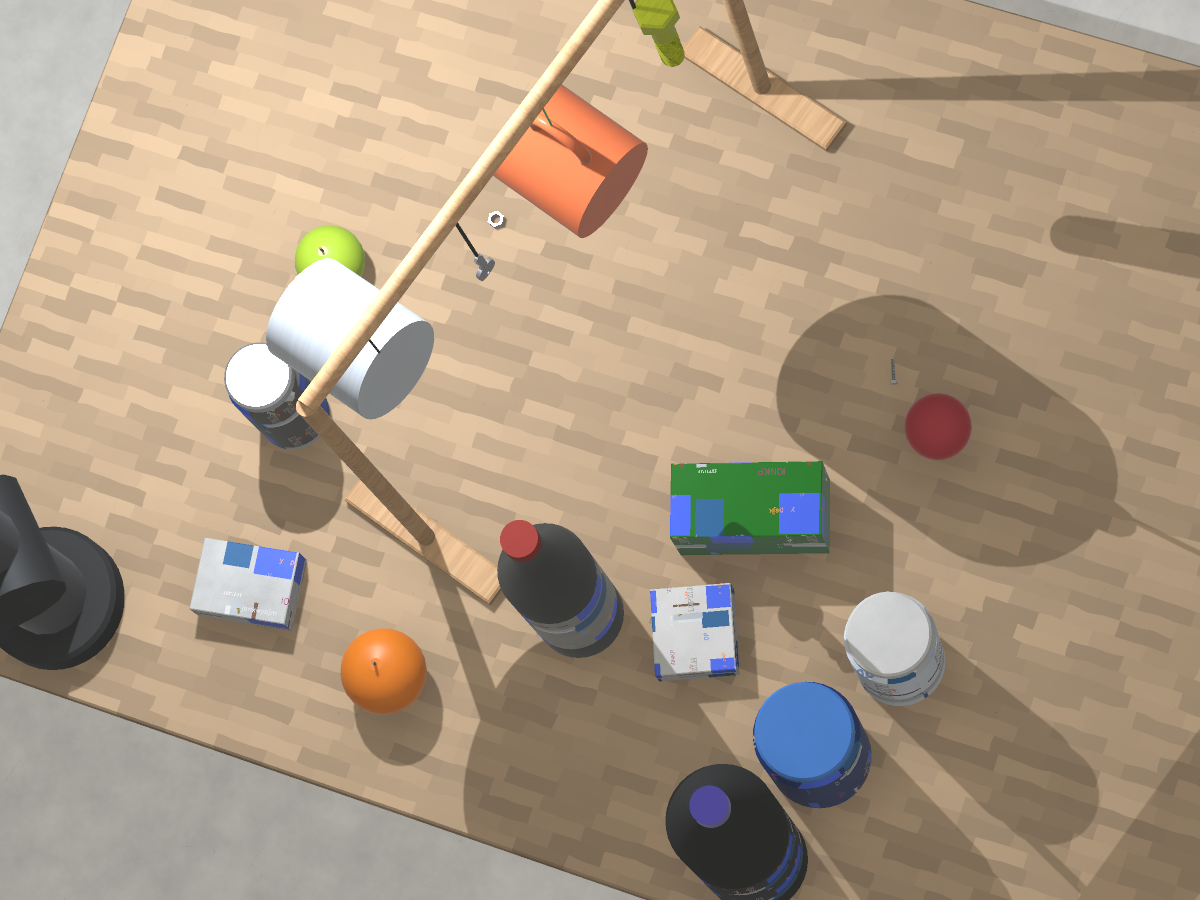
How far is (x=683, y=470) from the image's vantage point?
3163 millimetres

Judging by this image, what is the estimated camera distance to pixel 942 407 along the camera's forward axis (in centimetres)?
315.8

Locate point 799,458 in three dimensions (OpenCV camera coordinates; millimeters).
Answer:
(170, 7, 3223)

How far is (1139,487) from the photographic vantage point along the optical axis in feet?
10.407

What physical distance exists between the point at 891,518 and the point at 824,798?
10.15 inches

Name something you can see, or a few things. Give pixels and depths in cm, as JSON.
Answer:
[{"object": "mug", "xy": [328, 321], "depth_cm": 289.1}, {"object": "box", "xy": [694, 632], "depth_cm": 317.3}]

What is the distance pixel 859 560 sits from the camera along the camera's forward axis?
3194mm

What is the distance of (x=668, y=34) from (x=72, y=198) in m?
0.700

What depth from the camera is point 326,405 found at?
3.282 m

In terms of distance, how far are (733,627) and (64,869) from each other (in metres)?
1.103

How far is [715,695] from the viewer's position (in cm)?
318.5

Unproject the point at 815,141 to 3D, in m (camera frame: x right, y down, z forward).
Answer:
(0.187, -0.268, 3.277)

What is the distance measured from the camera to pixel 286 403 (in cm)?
317.7

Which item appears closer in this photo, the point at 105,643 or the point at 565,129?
the point at 565,129

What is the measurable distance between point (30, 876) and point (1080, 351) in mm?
1387

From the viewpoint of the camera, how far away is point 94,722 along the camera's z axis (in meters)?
4.023

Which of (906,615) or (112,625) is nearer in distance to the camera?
(906,615)
